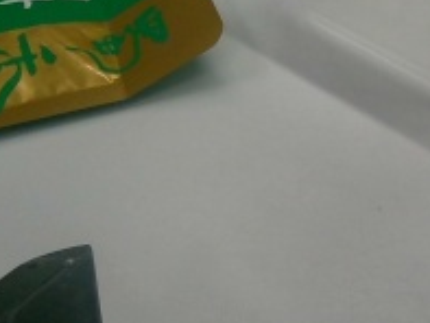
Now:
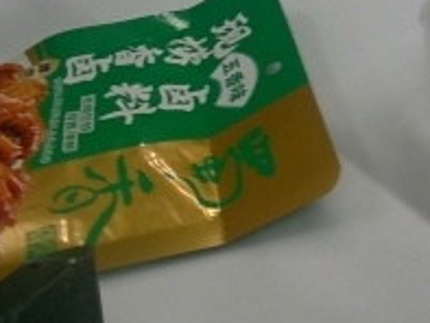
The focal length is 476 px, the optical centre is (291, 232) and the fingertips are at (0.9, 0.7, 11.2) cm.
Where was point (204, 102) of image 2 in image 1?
out of view
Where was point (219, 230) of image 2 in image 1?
[121, 88]
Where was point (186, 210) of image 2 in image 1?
[89, 77]
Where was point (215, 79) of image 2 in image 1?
out of view
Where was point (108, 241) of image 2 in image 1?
[15, 104]
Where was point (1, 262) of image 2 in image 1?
out of view
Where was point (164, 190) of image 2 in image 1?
[68, 62]
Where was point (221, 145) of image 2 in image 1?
[119, 25]
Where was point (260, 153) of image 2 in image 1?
[155, 26]
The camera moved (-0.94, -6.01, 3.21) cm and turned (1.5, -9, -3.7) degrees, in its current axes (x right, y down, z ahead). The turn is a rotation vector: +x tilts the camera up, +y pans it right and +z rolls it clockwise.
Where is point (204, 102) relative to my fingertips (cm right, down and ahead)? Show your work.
Match in image 1: out of view, so can't triangulate
Estimated depth ≈ 22.9 cm
Right of the camera = (x - centre x) × depth / focal length = (204 - 291) × 22.9 / 476 = -4.2 cm
Down from the camera = (y - centre y) × depth / focal length = (102 - 232) × 22.9 / 476 = -6.3 cm
Offset = (right, down, depth) - fingertips = (-4.2, -6.3, 22.9) - (0.9, 0.7, 11.2) = (-5.1, -7.0, 11.7) cm
Between the fingers? no
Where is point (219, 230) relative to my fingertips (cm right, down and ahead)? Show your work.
Match in image 1: (121, 88)
Lens distortion: small
Without the rotation = (121, 88) rotated by (-1.5, 9, 3.7) degrees = (211, 99)
Parallax in y = 99 - 230 = -131 px
Pixels from centre = 99 - 232 = -133 px
Depth = (focal length × move down - pixels from centre × move ahead) / parallax = (476 × (-6.01) - (-133) × 3.21) / (-131) = (-2860.76 - (-426.93)) / (-131) = -2433.83 / (-131) = 18.6 cm
Right of the camera = (x - centre x) × depth / focal length = (219 - 291) × 18.6 / 476 = -2.8 cm
Down from the camera = (y - centre y) × depth / focal length = (230 - 232) × 18.6 / 476 = -0.1 cm
Offset = (right, down, depth) - fingertips = (-2.8, -0.1, 18.6) - (0.9, 0.7, 11.2) = (-3.7, -0.8, 7.4) cm
Between the fingers? no
